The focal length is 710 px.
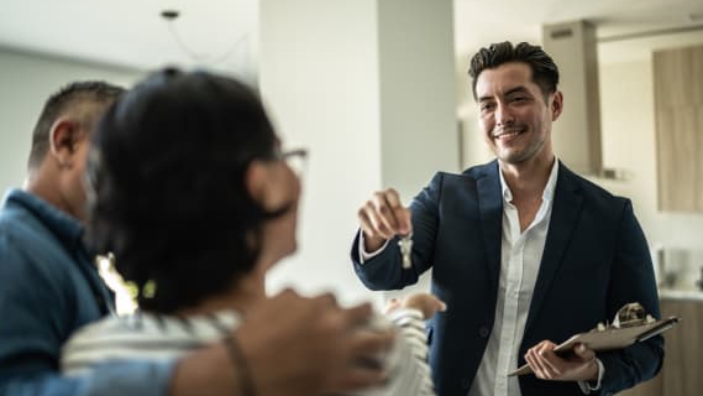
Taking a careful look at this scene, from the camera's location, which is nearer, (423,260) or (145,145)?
(145,145)

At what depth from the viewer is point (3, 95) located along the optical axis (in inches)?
232

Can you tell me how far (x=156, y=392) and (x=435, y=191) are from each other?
1.20 meters

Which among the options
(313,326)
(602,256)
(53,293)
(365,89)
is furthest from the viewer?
(365,89)

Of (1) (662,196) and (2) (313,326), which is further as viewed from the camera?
(1) (662,196)

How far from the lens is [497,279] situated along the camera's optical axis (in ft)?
5.25

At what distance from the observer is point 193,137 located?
66 cm

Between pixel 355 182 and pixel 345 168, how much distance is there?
0.26 feet

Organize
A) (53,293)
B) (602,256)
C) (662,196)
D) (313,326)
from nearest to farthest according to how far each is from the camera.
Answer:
1. (313,326)
2. (53,293)
3. (602,256)
4. (662,196)

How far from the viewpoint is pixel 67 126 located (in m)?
0.94

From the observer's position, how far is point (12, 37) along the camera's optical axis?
5.36 meters

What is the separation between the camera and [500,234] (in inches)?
64.7

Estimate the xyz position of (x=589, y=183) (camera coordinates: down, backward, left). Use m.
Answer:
(-0.03, -1.70, -0.57)

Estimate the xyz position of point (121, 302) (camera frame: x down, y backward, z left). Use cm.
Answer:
(22, -147, 47)

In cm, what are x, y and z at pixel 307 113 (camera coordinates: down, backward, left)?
(-39, -332, 21)

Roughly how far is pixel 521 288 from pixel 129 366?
1.12 m

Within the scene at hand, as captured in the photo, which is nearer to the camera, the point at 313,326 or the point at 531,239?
the point at 313,326

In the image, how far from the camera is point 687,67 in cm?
537

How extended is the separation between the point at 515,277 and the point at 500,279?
3 centimetres

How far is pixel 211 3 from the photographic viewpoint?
4459mm

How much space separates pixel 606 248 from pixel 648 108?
5274mm

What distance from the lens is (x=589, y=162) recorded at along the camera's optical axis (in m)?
5.04

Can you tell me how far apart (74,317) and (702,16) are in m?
5.17
